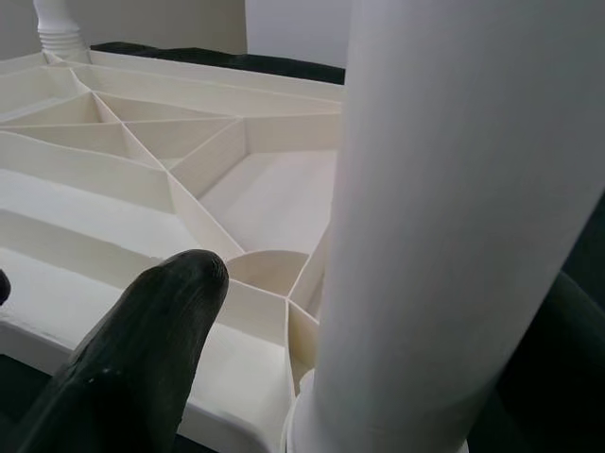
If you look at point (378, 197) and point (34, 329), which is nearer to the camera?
point (378, 197)

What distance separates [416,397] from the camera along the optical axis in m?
0.061

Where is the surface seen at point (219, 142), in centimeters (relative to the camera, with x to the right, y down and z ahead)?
(-6.1, -5.8, 28.7)

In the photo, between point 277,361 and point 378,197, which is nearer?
point 378,197

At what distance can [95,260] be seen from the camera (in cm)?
17.0

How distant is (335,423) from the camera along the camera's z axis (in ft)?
0.232

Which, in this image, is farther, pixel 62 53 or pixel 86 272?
pixel 62 53

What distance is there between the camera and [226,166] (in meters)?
0.291

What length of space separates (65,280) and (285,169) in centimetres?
17.1

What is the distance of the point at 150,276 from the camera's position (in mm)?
73

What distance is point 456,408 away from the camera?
6.4 cm

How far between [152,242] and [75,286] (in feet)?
0.144

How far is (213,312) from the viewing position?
85 mm

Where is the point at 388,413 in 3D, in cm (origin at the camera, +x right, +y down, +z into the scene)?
(1.4, 3.2, 6.3)

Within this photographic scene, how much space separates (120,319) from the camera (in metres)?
0.063

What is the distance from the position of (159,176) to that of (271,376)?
0.140m
